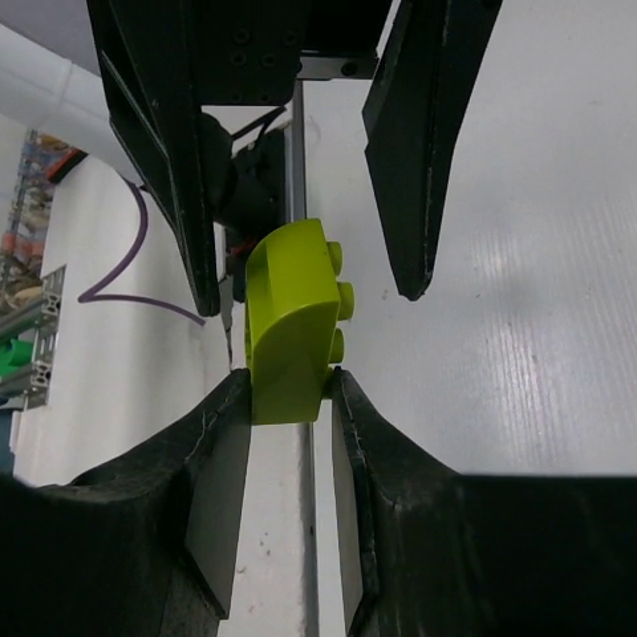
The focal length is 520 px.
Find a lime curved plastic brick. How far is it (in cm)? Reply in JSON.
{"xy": [297, 304], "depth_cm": 11.6}
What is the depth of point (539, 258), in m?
0.373
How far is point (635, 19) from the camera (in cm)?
37.4
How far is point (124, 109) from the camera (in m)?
0.160
